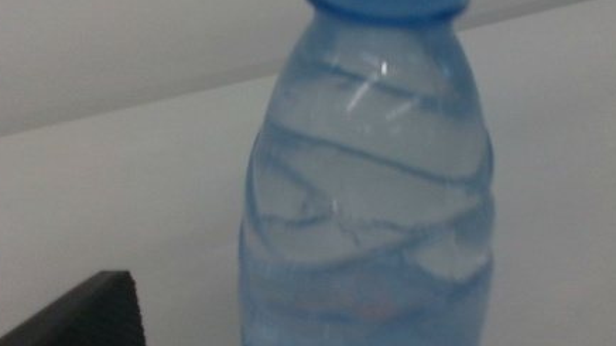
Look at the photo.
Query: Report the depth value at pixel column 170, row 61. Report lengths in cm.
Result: Maybe 40.8 cm.
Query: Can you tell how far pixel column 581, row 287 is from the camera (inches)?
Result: 10.1 in, roughly.
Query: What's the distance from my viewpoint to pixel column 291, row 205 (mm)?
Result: The camera is 302 mm from pixel column 291, row 205.
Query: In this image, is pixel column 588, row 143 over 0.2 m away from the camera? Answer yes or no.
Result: yes
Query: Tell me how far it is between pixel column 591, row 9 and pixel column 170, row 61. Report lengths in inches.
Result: About 12.0 in, straight-line.
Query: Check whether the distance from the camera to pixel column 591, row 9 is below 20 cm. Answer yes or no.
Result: no
